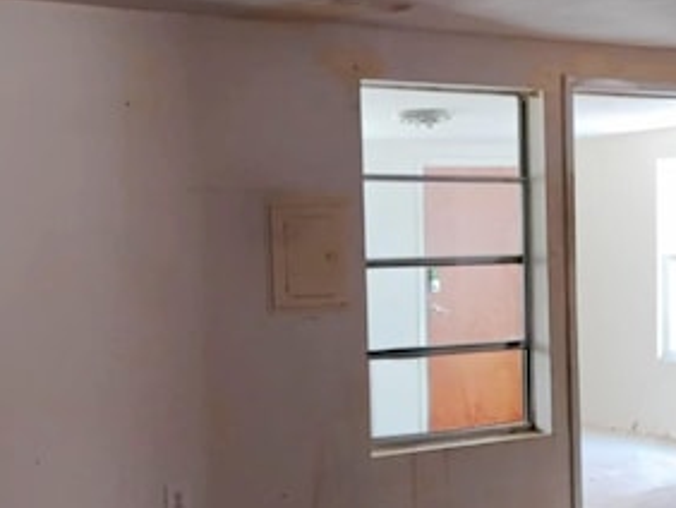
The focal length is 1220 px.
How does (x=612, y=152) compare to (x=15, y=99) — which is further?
(x=612, y=152)

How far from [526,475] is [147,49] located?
223 centimetres

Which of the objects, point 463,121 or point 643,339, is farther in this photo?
point 643,339

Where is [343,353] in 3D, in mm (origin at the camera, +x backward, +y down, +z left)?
(-4601, 375, -25)

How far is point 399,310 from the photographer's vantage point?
190 inches

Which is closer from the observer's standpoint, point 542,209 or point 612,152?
point 542,209

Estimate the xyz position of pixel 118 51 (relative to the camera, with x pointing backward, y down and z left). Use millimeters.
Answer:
(-4254, -673, 725)

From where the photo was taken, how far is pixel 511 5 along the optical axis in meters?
4.14

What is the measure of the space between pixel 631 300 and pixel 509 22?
396 cm

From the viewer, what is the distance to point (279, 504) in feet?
14.7

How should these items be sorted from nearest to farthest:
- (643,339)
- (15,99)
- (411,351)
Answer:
(15,99) → (411,351) → (643,339)

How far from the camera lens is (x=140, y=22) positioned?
169 inches

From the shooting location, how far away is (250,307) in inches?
175

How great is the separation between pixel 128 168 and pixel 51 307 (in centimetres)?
53

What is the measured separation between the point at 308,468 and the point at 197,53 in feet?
5.05

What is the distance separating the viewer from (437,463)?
476 centimetres

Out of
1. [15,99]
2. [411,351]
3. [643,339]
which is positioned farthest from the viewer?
[643,339]

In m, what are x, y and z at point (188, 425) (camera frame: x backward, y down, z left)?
(-4.34, 0.60, 0.52)

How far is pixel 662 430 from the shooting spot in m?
7.80

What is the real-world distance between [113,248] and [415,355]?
4.22ft

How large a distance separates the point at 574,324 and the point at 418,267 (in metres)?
0.72

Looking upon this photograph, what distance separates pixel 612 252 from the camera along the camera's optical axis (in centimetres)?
817

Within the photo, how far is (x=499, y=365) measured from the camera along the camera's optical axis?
16.5ft
